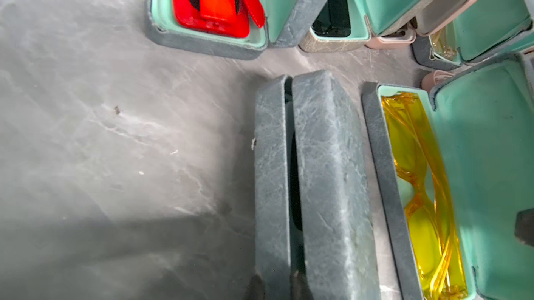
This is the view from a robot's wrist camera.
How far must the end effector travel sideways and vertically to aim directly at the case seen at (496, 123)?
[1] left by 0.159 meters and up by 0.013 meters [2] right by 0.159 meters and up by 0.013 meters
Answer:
[2] right by 0.159 meters and up by 0.013 meters
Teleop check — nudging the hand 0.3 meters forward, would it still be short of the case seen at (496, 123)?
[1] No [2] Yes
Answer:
[1] No
